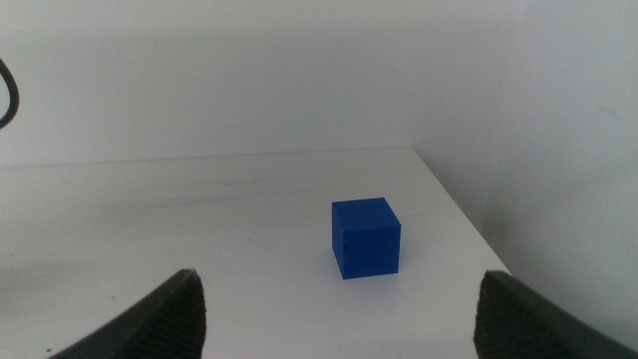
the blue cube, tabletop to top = 5.4 centimeters.
